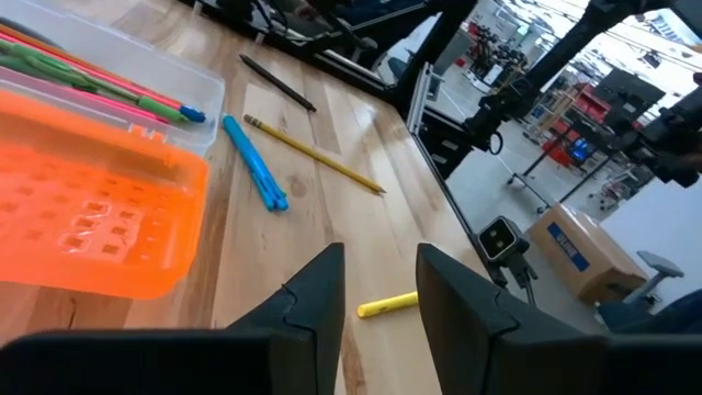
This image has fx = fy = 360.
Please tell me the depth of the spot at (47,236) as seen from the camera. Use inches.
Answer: 7.4 inches
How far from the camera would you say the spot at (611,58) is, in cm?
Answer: 400.9 centimetres
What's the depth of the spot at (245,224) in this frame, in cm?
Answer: 28.7 centimetres
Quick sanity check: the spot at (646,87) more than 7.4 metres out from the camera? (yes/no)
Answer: No
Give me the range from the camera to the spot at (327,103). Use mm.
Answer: 587 millimetres
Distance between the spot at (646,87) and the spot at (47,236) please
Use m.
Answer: 4.154 metres
